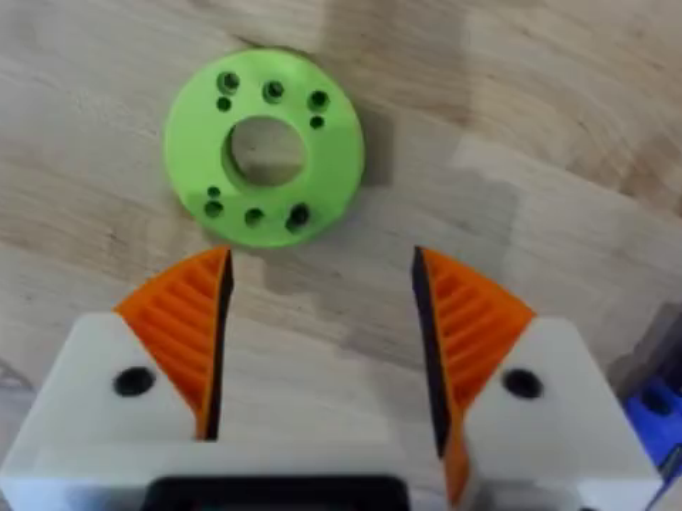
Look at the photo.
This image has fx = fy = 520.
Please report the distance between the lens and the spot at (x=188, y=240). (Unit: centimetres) Approximately 26.4 centimetres.
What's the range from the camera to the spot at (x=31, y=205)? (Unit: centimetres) 25.1 centimetres, roughly.
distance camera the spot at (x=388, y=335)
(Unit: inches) I'd say 11.7 inches.
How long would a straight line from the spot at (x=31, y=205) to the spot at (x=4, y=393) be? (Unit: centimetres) Estimated: 12.7 centimetres.
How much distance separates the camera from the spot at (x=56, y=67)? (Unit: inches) Estimated at 8.8 inches.
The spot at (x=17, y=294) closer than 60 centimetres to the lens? Yes
